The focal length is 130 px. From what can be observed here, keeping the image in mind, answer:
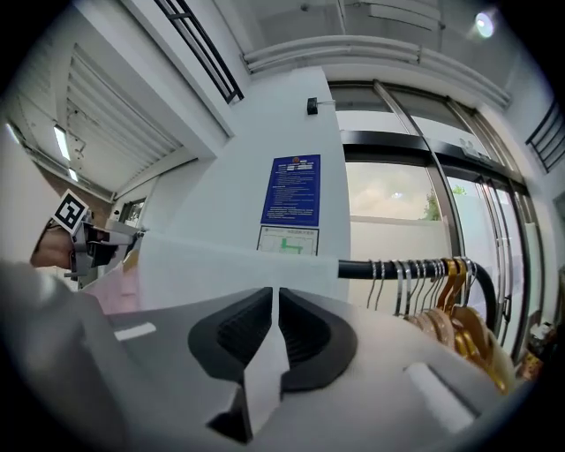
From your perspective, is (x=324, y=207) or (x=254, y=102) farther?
(x=254, y=102)

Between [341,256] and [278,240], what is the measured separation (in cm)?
29.4

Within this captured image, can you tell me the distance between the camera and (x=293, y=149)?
80.0 centimetres

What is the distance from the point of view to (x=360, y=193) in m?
0.935

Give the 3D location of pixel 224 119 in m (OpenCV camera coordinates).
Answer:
(-0.502, -0.937, 0.966)

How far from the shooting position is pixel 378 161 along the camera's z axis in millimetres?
957

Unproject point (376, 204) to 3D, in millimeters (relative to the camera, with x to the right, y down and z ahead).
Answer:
(723, -148, 876)

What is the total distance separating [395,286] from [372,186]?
74.8 centimetres

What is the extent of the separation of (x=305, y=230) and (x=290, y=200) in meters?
0.180

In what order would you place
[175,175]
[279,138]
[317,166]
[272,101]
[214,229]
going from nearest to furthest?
[317,166] < [214,229] < [279,138] < [272,101] < [175,175]

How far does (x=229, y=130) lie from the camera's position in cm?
107.3

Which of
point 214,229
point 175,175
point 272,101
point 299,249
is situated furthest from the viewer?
point 175,175

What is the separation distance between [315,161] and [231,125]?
0.948m

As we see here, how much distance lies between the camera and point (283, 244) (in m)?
0.621

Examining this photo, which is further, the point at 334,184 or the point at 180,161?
the point at 180,161

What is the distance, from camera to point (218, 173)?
97.9cm

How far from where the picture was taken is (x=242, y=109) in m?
1.320

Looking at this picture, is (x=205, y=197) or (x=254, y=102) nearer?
(x=205, y=197)

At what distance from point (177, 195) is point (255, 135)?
0.928 metres

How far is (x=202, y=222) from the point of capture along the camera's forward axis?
855mm

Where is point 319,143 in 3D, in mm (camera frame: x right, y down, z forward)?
(245, -513, 759)

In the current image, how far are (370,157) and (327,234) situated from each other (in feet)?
3.093

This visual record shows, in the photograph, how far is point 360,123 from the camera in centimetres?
117.3
